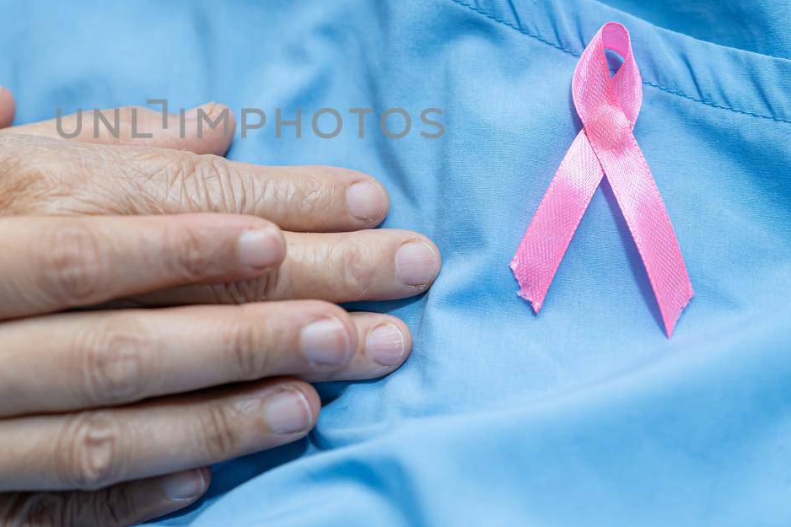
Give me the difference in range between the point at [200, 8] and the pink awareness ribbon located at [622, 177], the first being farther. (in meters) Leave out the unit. 0.068
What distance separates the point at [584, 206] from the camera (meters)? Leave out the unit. 0.350
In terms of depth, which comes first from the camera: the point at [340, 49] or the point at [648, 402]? point at [648, 402]
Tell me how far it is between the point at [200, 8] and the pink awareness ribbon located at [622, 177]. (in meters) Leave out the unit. 0.135
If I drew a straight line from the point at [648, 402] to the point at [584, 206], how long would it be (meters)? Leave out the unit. 0.050
